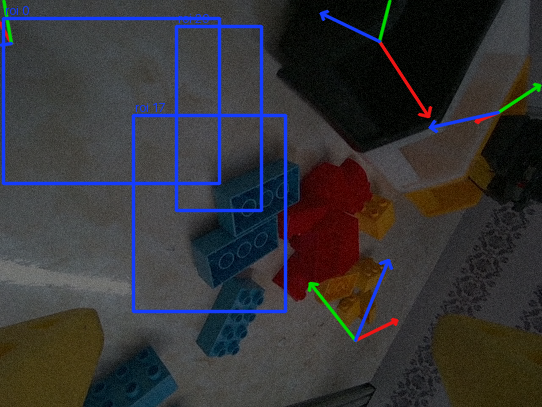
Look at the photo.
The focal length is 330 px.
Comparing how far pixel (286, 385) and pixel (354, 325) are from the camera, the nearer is pixel (286, 385).
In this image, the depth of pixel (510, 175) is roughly 34.6 centimetres.
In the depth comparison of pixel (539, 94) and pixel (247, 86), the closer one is pixel (247, 86).
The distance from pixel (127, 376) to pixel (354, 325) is 38.7 centimetres.
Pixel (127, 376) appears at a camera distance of 22.2 centimetres.
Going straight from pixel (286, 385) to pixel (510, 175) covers 36.5 centimetres.
